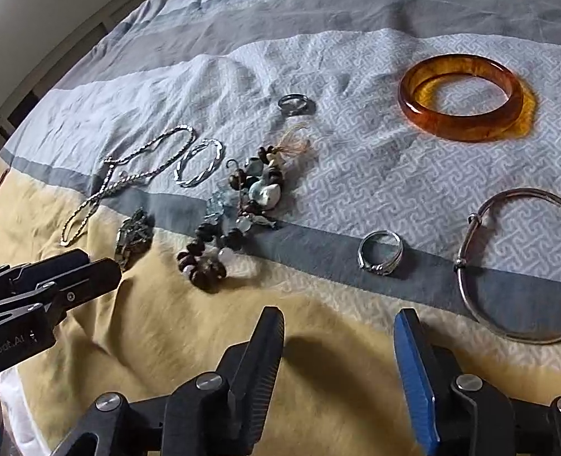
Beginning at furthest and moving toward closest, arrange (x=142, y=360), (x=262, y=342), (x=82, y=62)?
(x=82, y=62) → (x=142, y=360) → (x=262, y=342)

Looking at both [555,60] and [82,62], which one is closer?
[555,60]

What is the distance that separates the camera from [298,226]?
162mm

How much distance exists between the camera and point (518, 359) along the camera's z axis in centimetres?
9.1

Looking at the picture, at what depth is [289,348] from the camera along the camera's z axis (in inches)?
4.97

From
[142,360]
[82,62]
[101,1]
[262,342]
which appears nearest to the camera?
[262,342]

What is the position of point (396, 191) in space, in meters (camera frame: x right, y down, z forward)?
(0.053, -0.017, 0.152)

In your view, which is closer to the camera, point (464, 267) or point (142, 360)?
point (464, 267)

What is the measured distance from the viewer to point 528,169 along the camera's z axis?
12.7 cm

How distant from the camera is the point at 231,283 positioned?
0.158 metres

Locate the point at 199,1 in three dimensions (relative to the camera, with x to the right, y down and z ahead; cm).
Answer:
(-19.1, -46.8, 59.5)

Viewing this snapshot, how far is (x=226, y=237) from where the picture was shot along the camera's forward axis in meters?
0.165

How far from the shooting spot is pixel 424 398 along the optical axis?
66 millimetres

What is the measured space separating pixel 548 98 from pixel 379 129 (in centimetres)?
10.3

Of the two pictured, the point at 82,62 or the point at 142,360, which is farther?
the point at 82,62

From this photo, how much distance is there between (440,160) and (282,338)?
0.111 meters

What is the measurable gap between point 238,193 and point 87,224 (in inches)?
6.29

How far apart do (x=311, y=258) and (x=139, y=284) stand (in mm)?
97

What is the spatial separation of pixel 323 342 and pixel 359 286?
2.7 cm

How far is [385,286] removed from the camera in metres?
0.130

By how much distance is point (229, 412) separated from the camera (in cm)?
7.1

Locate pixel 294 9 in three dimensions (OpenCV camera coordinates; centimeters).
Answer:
(0.7, -24.3, 32.9)

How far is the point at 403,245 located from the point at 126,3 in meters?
1.789
